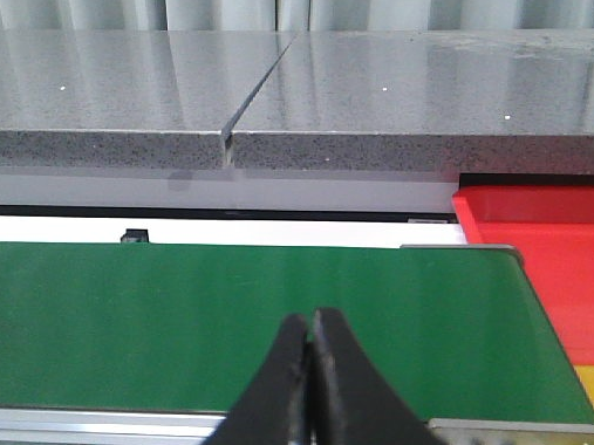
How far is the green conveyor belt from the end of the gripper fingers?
Roughly 9.1in.
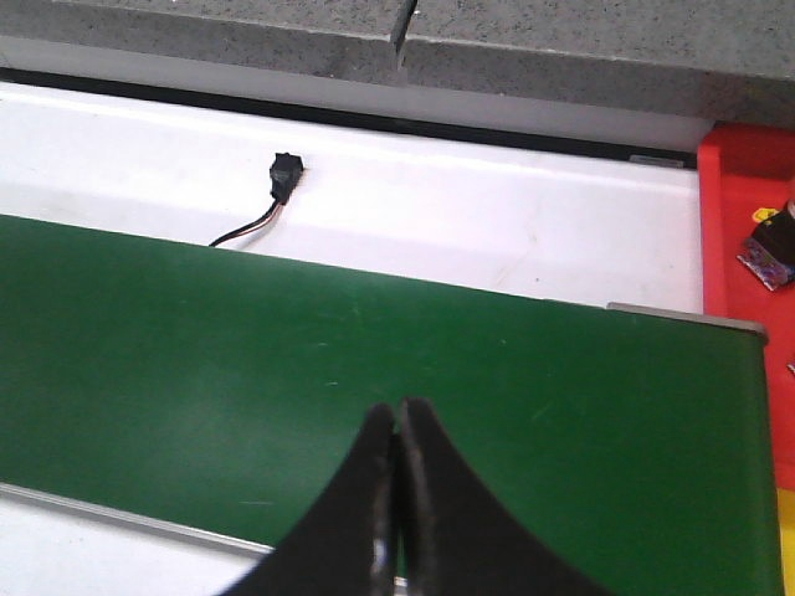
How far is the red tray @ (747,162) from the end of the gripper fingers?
Roughly 16.4in.
